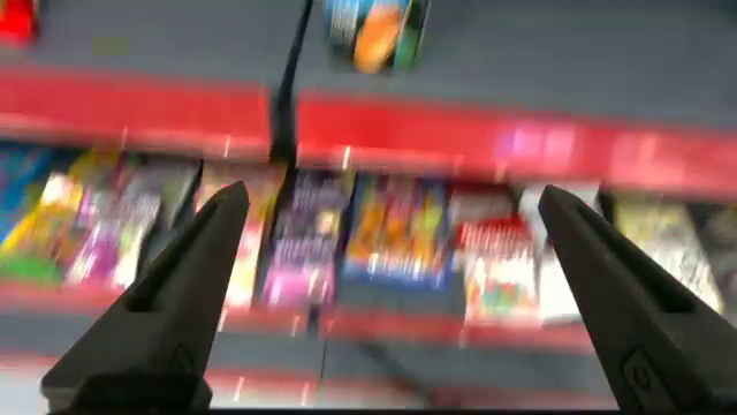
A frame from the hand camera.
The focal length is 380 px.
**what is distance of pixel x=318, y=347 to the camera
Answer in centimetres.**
63.3 cm

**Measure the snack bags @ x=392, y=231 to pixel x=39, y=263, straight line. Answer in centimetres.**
55.2 cm

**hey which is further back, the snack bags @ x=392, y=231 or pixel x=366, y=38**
the snack bags @ x=392, y=231

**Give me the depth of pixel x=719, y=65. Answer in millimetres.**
289 mm

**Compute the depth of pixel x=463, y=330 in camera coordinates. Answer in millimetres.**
592 mm

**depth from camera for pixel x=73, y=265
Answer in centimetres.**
56.8 cm

